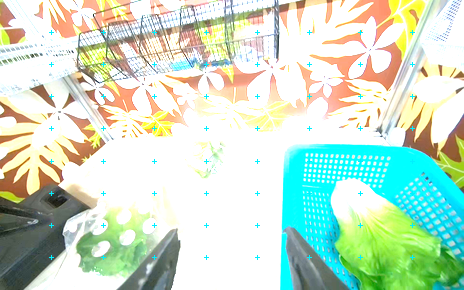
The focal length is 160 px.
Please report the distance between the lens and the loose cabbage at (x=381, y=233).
9.5 in

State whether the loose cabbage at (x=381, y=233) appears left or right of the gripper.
right

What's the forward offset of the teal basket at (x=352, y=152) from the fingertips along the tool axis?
10.0 in

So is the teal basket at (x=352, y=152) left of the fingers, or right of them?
right

